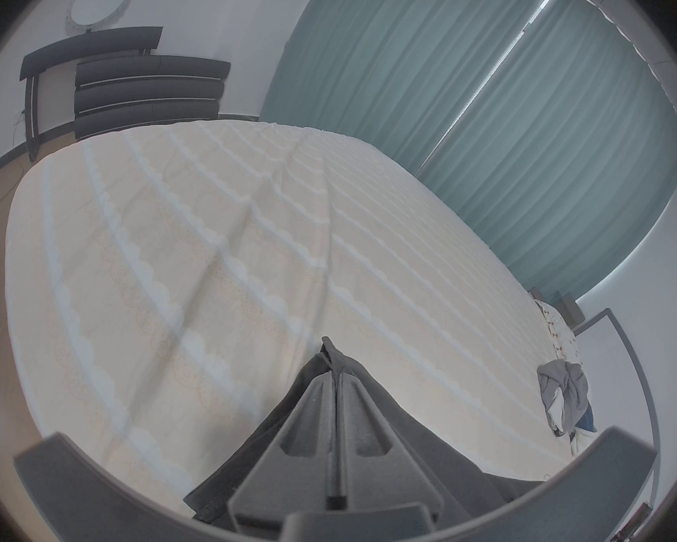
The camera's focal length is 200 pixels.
Q: The spot at pixel column 219, row 344 or the spot at pixel column 387, row 136, farther from camera? Tell me briefly.
A: The more distant is the spot at pixel column 387, row 136.
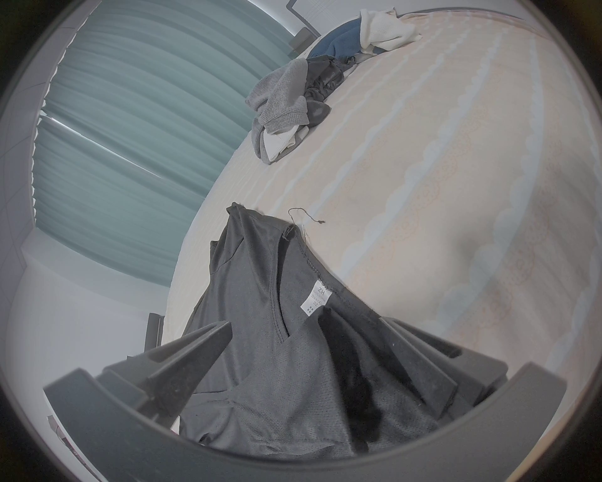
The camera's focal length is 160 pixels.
Q: The spot at pixel column 372, row 195 or the spot at pixel column 295, row 122, farther from camera? Tell me briefly.
A: The more distant is the spot at pixel column 295, row 122.
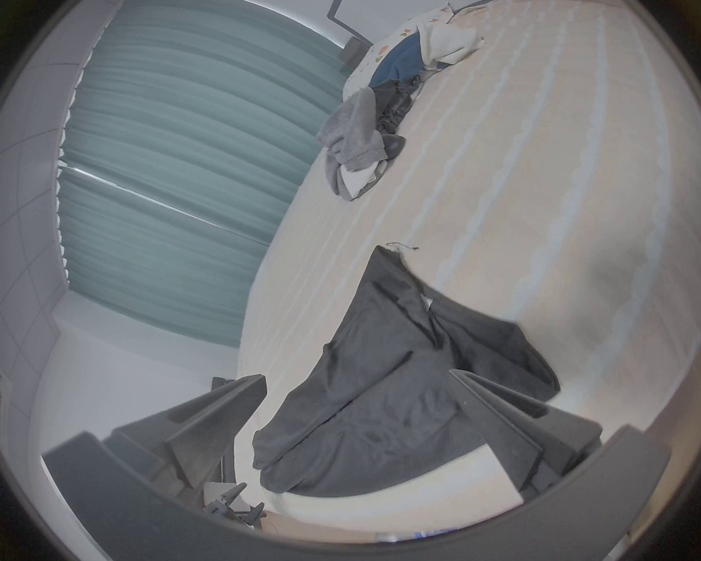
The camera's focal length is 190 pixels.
Q: The spot at pixel column 397, row 204 or the spot at pixel column 524, row 284, farther from camera? Tell me briefly.
A: The more distant is the spot at pixel column 397, row 204.
